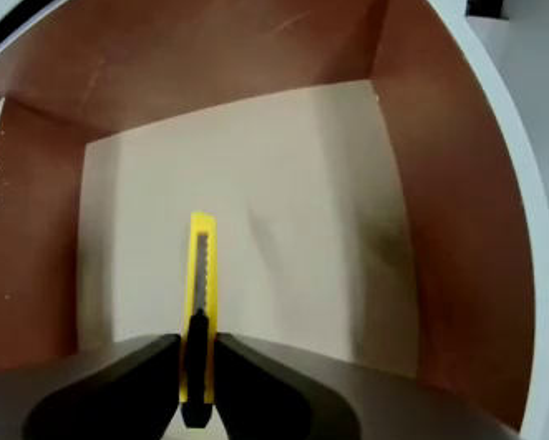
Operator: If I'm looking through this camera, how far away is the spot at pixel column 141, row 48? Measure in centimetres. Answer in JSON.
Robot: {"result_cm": 12.3}
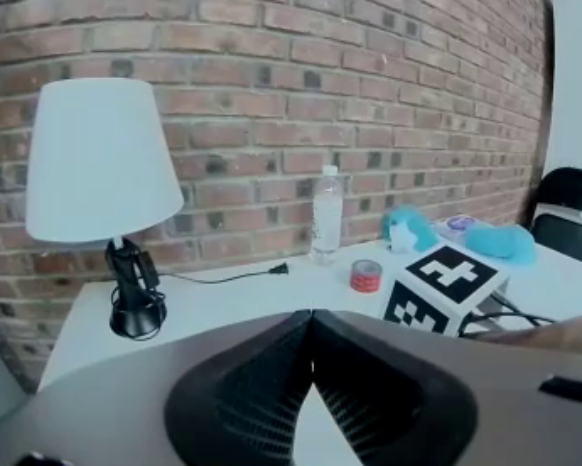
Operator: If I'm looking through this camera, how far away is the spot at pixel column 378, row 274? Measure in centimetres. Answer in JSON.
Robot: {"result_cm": 48.5}
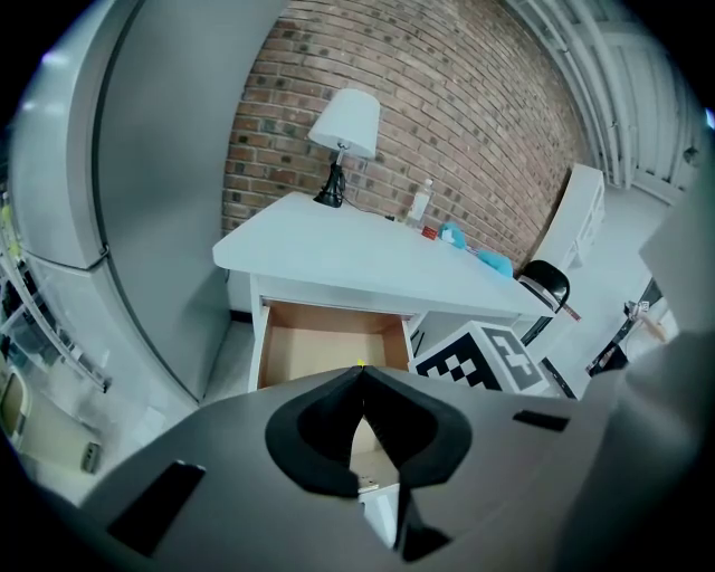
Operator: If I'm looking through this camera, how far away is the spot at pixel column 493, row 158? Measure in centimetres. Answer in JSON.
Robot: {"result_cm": 63.5}
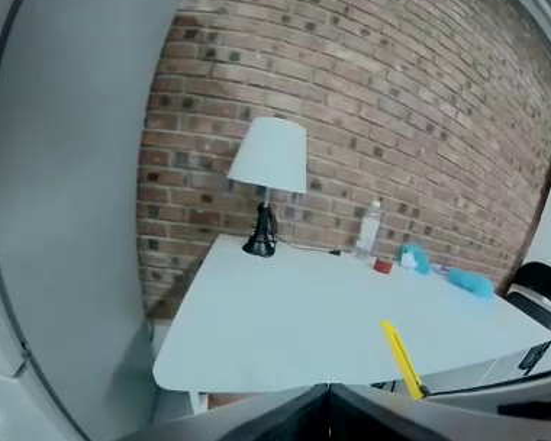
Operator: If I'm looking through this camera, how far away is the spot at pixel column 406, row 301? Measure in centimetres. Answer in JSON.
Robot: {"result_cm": 48.4}
